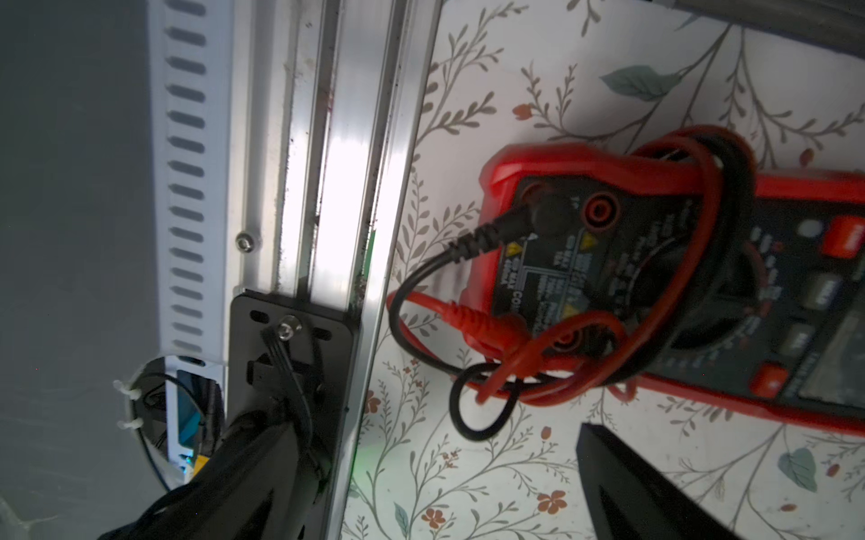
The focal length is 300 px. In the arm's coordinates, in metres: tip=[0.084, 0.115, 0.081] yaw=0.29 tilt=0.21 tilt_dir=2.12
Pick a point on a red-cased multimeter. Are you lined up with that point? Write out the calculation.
Red-cased multimeter: pixel (767, 357)
Going straight down, the gripper lands at: (439, 331)
Offset right in the picture ≈ 0.110 m
Offset up in the picture ≈ 0.020 m, ignoring height (the point only appears below the landing spot because of the viewpoint)
Picture right, in the arm's axes = (cos(yaw), sin(yaw)) = (cos(0.29), sin(0.29)) = (0.958, 0.286)
Picture up, in the arm's axes = (-sin(yaw), cos(yaw)) = (-0.286, 0.958)
Move = offset right × picture right + offset up × picture up = 0.110 × (0.958, 0.286) + 0.020 × (-0.286, 0.958) = (0.100, 0.051) m
New position = tip + move = (0.084, 0.115) + (0.100, 0.051) = (0.184, 0.166) m
Distance to move = √(0.100² + 0.051²) = 0.112 m
Lined up (within 0.02 m)? 0.112 ≥ 0.02, so no
